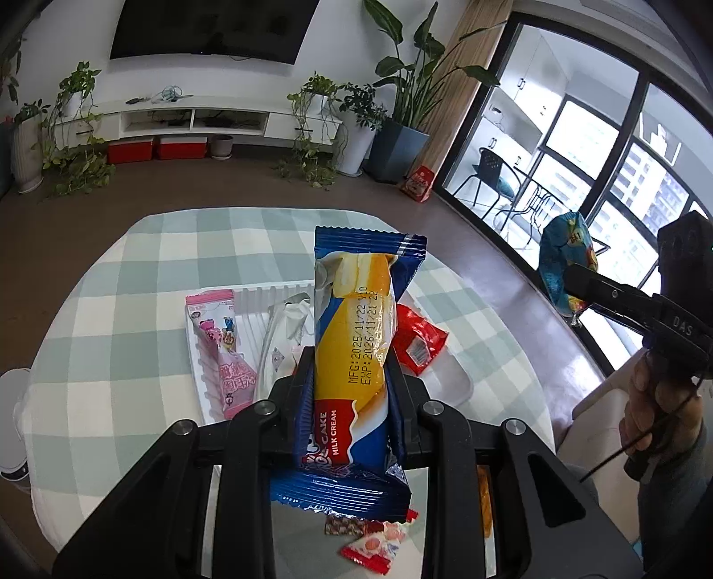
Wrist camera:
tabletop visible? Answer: Yes.
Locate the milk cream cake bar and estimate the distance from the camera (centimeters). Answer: (352, 338), 10 centimetres
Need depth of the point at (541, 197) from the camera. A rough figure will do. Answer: 276 centimetres.
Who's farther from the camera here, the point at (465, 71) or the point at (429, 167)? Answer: The point at (429, 167).
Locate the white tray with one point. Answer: (458, 388)
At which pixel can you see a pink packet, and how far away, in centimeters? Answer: (221, 347), 23 centimetres
